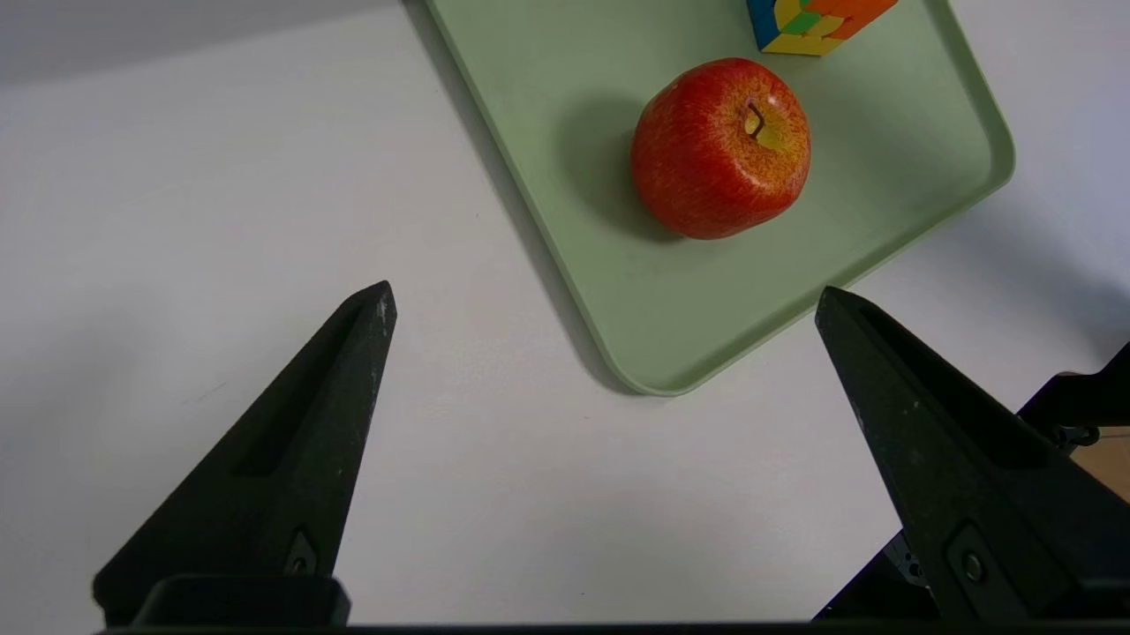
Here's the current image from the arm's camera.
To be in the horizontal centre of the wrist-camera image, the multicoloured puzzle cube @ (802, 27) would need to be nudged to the left.
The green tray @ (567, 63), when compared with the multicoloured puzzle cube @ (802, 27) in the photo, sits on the left.
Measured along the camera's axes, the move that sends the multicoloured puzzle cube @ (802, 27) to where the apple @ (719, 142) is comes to 7.4 cm left, 9.7 cm down and 9.4 cm back.
